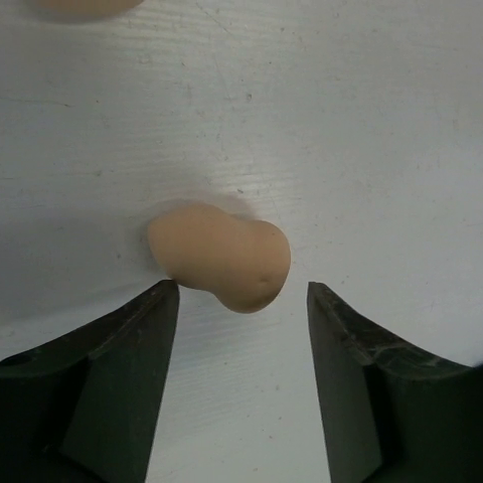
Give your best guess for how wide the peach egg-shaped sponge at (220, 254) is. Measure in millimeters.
about 30 millimeters
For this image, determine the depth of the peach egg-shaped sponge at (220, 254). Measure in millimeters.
about 141 millimeters
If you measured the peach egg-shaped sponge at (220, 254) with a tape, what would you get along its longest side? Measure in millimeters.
about 55 millimeters
